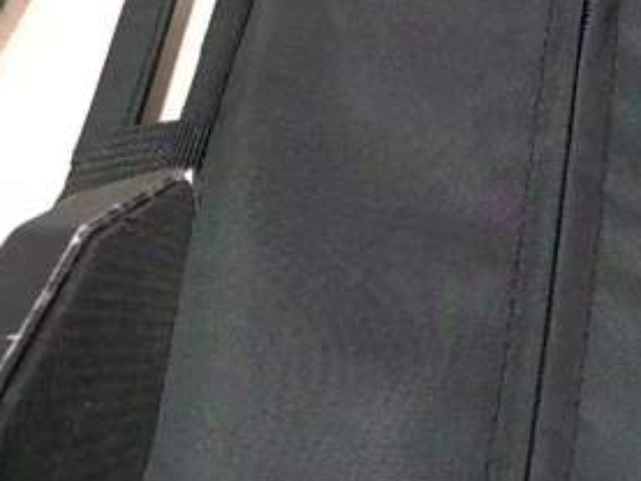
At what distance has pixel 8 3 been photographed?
9.89 inches

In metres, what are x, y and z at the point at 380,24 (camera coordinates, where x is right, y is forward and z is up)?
(0.014, 0.213, 0.051)

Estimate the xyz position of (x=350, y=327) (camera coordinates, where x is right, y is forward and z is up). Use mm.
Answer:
(6, 184, -17)

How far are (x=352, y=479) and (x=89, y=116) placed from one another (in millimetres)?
110

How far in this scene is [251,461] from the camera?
0.587 ft

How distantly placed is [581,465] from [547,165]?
0.06 metres

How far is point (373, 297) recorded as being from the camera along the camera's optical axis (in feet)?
0.61

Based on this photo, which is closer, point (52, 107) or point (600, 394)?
point (600, 394)

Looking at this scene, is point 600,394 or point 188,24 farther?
point 188,24

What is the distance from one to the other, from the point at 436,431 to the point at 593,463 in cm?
2.9

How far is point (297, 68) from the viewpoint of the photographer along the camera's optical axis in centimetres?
21.3

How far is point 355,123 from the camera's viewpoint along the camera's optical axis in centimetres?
20.3

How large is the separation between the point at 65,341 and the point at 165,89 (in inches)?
6.37

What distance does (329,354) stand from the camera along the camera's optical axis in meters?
0.18

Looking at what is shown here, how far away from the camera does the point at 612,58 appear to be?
0.19m

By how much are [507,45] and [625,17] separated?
0.091 ft

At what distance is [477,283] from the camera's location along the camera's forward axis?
183 mm

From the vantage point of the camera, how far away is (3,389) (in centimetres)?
6.7

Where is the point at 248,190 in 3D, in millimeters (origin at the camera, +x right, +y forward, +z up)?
(-15, 204, 11)

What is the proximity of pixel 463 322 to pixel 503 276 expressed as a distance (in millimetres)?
12
